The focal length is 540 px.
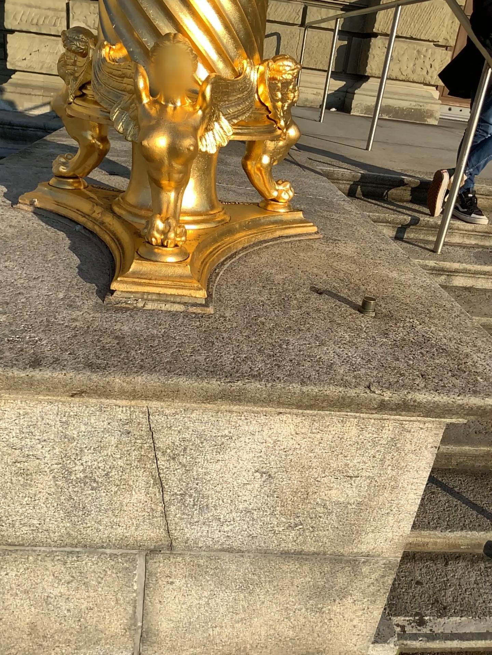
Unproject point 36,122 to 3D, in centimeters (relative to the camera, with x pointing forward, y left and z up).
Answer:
(243, 93, 88)

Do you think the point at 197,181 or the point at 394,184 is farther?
the point at 394,184

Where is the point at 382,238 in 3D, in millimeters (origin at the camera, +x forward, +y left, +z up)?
(1887, -474, 286)

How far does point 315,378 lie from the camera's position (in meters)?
0.94

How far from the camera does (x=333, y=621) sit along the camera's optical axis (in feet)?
4.59

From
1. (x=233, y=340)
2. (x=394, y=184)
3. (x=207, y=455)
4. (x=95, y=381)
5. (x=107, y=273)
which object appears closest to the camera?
(x=95, y=381)

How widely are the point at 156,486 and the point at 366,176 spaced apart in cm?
254

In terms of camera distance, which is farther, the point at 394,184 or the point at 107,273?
the point at 394,184

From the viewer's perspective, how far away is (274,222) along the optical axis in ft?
5.26

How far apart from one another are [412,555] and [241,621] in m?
0.81

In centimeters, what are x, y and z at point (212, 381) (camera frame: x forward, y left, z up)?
(91, 5, -10)

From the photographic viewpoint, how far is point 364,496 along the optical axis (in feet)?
3.96

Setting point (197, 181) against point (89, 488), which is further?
point (197, 181)

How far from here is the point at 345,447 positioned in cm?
115

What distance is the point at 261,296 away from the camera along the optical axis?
122 cm

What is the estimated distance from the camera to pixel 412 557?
1.89m

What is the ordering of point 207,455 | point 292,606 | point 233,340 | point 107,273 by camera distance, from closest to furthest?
1. point 233,340
2. point 207,455
3. point 107,273
4. point 292,606

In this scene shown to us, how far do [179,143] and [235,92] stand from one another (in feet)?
0.78

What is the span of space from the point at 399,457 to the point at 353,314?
0.32 m

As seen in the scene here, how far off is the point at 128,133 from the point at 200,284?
0.39m

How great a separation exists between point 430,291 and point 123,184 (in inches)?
37.2

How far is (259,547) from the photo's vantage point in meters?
1.25

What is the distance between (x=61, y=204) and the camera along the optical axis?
61.0 inches
